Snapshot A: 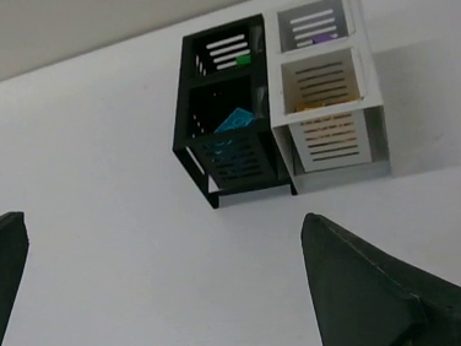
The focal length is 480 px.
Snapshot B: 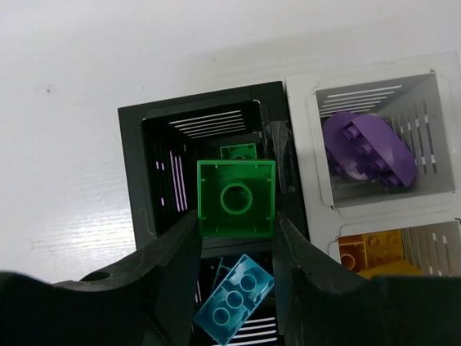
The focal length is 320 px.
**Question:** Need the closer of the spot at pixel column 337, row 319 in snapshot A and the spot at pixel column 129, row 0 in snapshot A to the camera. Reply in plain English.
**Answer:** The spot at pixel column 337, row 319 in snapshot A is closer.

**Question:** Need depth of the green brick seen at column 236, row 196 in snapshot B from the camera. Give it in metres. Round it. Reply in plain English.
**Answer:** Roughly 0.14 m from the viewpoint.

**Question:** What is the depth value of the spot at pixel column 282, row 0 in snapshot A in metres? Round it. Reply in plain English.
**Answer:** About 0.80 m.

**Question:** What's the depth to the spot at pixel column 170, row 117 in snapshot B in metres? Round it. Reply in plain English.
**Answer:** 0.21 m.

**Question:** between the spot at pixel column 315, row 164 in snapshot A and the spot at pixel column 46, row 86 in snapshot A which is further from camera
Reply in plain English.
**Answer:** The spot at pixel column 46, row 86 in snapshot A.

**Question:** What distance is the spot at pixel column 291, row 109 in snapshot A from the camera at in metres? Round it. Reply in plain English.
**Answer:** It's 0.53 m away.

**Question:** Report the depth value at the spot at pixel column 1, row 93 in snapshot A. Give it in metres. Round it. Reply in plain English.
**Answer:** Depth: 0.94 m.

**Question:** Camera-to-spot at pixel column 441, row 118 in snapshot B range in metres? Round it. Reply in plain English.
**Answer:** 0.19 m.

